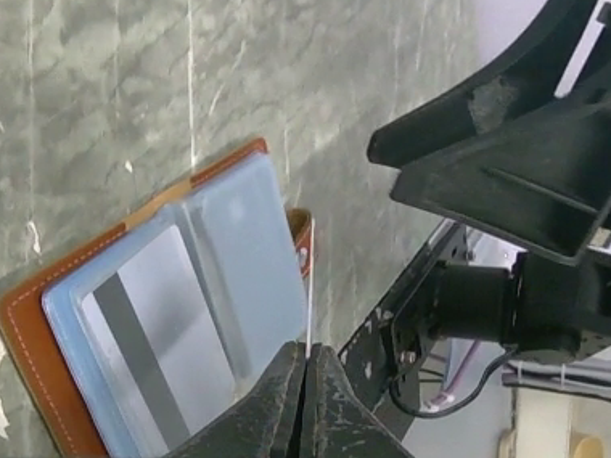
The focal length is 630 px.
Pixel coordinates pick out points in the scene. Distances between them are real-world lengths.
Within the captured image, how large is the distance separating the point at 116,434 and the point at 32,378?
3.9 cm

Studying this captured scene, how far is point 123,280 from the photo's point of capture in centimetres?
22.3

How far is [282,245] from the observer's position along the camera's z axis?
30.5 centimetres

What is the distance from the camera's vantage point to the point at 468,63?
63.9cm

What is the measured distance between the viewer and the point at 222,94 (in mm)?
291

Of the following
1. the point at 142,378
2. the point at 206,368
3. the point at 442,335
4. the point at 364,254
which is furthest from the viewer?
the point at 442,335

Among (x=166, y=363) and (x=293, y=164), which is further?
(x=293, y=164)

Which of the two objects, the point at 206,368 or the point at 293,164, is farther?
the point at 293,164

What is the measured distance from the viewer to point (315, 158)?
0.367 m

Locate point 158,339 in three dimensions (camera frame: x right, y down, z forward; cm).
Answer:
(-5.5, 4.2, 23.8)

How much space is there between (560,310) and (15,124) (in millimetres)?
373

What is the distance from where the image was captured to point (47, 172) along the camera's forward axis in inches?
8.29

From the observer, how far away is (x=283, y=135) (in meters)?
0.335

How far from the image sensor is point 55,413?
0.205m

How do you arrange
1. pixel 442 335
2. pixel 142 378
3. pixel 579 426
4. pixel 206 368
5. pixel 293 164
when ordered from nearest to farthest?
pixel 142 378
pixel 206 368
pixel 293 164
pixel 442 335
pixel 579 426

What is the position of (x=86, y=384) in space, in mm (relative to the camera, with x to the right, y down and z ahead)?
(-74, 53, 211)

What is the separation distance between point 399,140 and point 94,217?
13.3 cm

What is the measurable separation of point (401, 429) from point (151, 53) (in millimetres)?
351

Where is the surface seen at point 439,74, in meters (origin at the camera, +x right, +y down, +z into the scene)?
(0.118, -0.134, 0.557)

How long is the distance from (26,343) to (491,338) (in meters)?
0.378

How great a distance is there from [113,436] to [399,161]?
0.164 metres

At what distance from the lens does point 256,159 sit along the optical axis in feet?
0.956

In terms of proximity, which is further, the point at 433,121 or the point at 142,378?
the point at 433,121
